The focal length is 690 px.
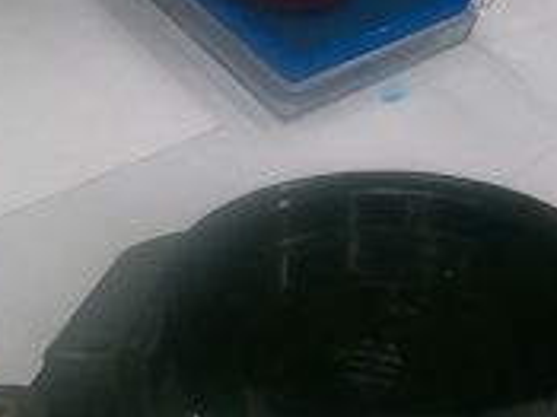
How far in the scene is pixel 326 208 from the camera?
0.11 metres

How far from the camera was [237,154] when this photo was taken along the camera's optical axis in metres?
0.20

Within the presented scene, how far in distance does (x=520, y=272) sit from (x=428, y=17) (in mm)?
146

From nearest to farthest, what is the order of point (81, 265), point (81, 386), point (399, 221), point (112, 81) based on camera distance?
point (81, 386)
point (399, 221)
point (81, 265)
point (112, 81)

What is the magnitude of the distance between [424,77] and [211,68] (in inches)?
2.76

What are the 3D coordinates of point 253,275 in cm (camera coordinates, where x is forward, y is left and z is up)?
(10.3, 0.4, -1.0)

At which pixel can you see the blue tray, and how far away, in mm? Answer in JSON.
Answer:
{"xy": [396, 7], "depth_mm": 228}

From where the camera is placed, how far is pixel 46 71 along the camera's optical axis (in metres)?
0.21

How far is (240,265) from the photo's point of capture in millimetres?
103

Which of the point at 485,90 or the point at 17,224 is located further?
the point at 485,90

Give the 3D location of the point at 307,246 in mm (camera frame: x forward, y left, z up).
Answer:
(107, -5, -6)

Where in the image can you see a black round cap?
(396, 364)

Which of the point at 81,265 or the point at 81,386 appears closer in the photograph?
the point at 81,386

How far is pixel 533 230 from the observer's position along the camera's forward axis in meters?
0.10

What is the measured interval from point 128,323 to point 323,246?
38mm

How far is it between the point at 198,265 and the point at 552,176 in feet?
0.48

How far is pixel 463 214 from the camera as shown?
0.343 feet

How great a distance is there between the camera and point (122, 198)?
180 millimetres

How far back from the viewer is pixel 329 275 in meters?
0.10
